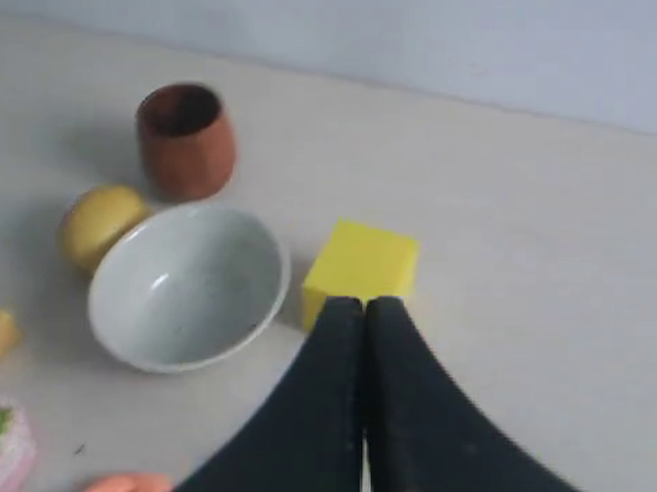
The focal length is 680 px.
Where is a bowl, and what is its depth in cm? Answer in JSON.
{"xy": [191, 285], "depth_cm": 48.9}
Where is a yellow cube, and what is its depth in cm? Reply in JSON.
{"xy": [367, 261], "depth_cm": 46.5}
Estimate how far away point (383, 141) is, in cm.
61.1
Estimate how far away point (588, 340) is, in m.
0.49
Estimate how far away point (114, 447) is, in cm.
41.9
